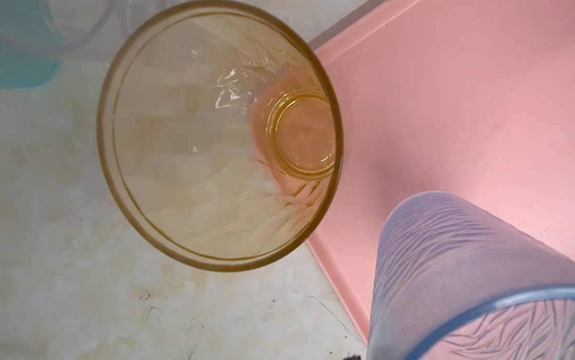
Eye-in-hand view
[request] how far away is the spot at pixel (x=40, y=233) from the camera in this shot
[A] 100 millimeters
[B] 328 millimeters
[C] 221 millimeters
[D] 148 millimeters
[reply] [B]
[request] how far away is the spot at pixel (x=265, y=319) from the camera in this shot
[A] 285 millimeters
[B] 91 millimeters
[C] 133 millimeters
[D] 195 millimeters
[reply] [A]
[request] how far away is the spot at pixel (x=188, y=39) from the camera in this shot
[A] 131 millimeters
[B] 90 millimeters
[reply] [A]
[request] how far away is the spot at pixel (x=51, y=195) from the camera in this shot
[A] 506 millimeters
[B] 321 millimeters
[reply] [B]
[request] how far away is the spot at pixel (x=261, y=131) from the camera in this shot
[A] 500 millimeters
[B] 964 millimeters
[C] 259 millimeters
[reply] [C]
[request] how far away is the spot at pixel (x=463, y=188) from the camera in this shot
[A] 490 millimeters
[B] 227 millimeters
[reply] [B]
